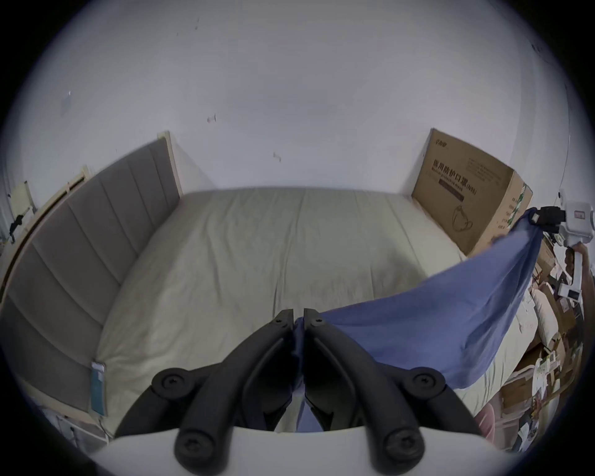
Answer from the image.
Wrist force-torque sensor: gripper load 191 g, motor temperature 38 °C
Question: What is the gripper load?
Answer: 191 g

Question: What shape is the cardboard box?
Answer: Rectangular box shape

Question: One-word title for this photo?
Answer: Bedroom

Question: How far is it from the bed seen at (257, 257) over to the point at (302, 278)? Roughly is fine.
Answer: 16 cm

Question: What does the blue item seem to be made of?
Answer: It seems to be made of fabric.

